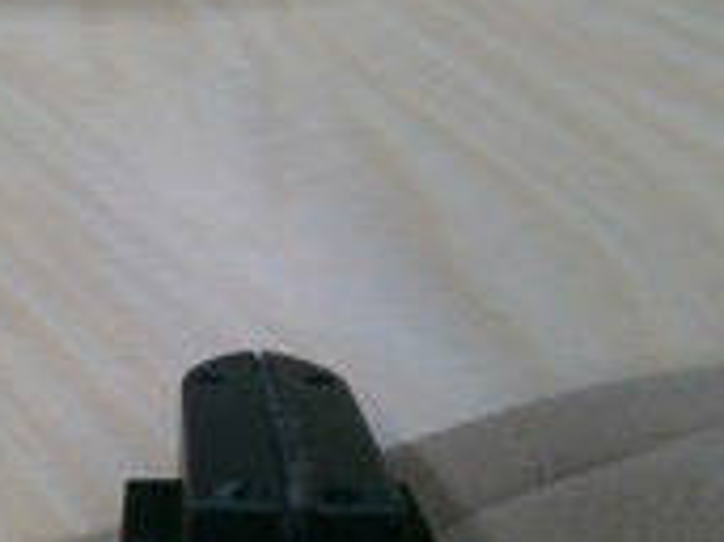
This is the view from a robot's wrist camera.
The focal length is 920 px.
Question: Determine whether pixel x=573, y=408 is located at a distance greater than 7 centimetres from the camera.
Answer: yes

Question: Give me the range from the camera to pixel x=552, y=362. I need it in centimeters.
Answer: 12.6 centimetres

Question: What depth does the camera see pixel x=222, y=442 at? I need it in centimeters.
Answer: 8.2 centimetres

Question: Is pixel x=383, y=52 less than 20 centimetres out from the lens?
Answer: yes

